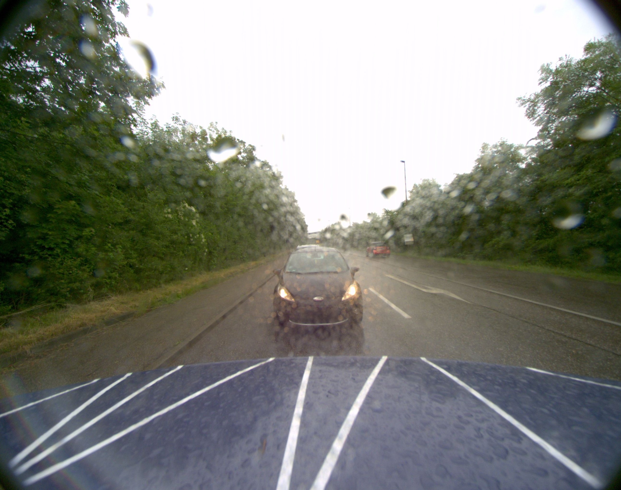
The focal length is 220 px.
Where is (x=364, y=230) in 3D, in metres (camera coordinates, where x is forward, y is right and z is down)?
(49.05, 11.82, -3.81)

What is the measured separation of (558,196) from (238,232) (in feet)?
56.5

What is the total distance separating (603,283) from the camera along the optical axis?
717 centimetres

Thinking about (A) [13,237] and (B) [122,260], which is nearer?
(A) [13,237]

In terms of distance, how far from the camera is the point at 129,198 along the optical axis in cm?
825

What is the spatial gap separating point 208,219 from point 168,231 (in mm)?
3292

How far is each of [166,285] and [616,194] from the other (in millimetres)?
16899

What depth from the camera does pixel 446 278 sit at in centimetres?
933

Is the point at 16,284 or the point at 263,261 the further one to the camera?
the point at 263,261

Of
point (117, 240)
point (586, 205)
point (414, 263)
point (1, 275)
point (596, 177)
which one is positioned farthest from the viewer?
point (414, 263)

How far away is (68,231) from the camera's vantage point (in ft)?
16.9

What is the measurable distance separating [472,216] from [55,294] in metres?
19.6

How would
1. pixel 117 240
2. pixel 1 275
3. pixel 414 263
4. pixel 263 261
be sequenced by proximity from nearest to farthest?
pixel 1 275 < pixel 117 240 < pixel 414 263 < pixel 263 261

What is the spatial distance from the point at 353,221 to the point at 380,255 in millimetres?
45134

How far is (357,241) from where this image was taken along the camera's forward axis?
50.1 m

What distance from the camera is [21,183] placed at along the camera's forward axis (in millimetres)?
4188

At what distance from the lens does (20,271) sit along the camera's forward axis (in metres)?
4.55

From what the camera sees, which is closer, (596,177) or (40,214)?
(40,214)

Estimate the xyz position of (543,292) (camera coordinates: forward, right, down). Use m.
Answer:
(6.35, 6.76, 1.31)

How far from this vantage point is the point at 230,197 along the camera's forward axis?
56.5 feet

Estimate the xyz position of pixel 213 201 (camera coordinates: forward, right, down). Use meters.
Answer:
(13.20, -5.97, -2.76)

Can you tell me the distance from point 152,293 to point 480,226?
19936 millimetres

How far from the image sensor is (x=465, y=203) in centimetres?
1585
